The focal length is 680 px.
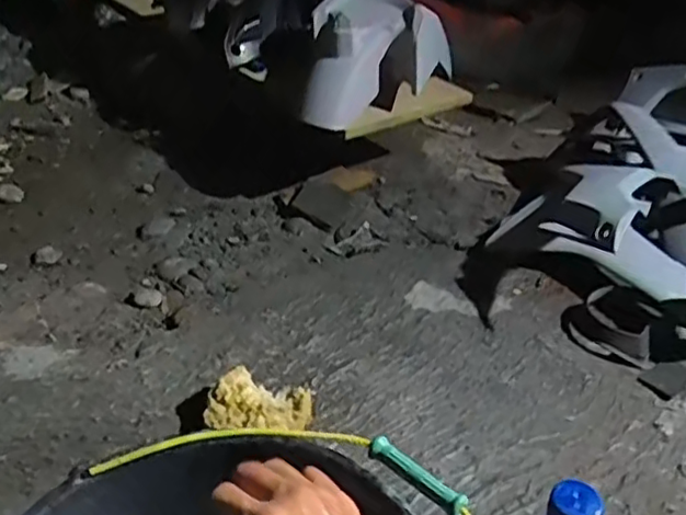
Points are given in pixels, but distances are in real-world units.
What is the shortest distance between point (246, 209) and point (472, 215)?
429 mm

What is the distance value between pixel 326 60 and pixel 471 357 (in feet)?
1.962

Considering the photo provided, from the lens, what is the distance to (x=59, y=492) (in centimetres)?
44.2

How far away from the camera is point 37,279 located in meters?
1.043

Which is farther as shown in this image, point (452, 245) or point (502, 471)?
point (452, 245)

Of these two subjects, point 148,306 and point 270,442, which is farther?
point 148,306

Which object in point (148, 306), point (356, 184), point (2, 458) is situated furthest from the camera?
point (356, 184)

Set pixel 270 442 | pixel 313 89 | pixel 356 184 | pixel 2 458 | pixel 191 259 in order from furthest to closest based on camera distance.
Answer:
pixel 356 184, pixel 313 89, pixel 191 259, pixel 2 458, pixel 270 442

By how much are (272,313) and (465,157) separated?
0.763 meters

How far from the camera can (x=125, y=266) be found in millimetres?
1105

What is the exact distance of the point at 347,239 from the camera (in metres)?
1.213

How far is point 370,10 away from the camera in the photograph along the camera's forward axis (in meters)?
1.168

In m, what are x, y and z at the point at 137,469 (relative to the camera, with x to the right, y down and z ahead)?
(-0.141, 0.145, 0.466)

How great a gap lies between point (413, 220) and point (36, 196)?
0.703 meters

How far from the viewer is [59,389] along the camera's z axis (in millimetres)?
801

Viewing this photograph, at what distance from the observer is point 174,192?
1307mm

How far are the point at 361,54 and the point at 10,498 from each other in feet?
2.657

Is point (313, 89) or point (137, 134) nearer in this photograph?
point (313, 89)

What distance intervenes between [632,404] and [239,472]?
0.579 m

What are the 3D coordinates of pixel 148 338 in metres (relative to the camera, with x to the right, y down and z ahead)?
(-0.255, 0.106, 0.893)

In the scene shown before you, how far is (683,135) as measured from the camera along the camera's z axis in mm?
1158

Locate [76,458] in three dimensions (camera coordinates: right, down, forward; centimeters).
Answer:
(-28.0, 21.1, 71.5)

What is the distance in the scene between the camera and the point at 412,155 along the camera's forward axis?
1507mm
